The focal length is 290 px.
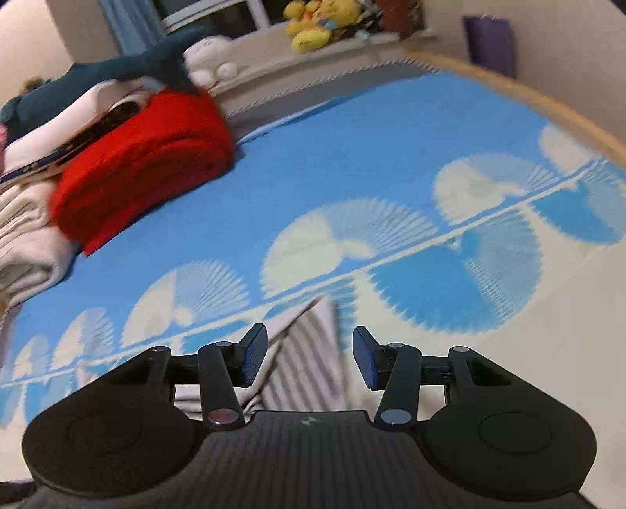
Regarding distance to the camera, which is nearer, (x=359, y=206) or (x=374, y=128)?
(x=359, y=206)

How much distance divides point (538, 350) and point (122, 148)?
86.8 centimetres

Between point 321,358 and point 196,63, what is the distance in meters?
1.18

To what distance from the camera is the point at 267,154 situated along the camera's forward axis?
71.5 centimetres

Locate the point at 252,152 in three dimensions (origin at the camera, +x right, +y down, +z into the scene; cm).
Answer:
(-16.2, -30.3, 75.5)

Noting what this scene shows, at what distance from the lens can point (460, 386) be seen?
0.07m

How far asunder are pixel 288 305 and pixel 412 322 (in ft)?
0.55

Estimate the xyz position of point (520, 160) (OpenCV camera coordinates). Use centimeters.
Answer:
(40.5, -19.8, 43.3)

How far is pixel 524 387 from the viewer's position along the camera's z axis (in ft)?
0.19

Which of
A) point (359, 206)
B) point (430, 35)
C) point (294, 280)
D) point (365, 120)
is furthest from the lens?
point (430, 35)

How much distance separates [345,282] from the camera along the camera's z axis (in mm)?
394

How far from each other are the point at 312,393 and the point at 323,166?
0.46 m

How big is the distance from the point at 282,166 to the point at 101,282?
1.769 feet

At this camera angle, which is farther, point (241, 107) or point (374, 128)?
point (241, 107)

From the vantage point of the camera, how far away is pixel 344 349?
332 millimetres

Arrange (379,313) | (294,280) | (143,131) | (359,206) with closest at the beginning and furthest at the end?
(379,313) < (294,280) < (359,206) < (143,131)

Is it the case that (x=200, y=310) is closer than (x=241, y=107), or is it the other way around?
(x=200, y=310)

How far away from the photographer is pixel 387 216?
0.45m

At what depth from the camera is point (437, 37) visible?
35.67 inches

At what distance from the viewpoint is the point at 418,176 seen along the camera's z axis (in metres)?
0.49

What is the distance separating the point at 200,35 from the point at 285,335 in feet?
2.48

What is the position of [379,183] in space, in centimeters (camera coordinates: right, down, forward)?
(12.3, -14.4, 50.6)

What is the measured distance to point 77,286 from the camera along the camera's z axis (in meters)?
0.64
